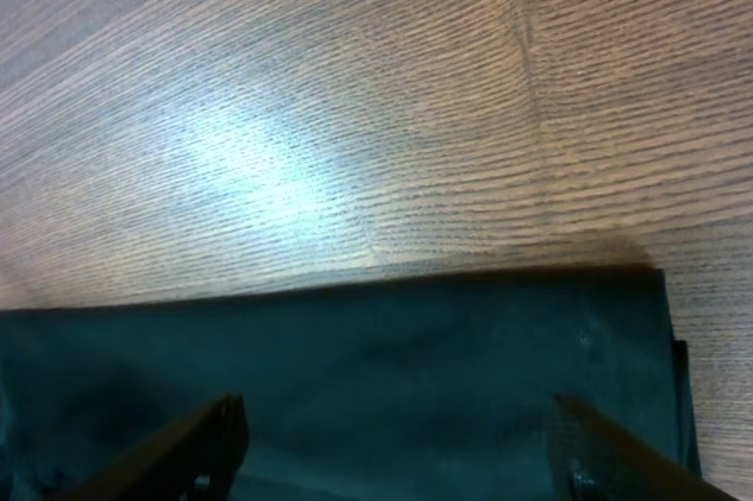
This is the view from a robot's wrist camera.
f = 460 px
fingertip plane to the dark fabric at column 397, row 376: 8.6 centimeters
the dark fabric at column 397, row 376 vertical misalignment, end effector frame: 6.3 centimeters down
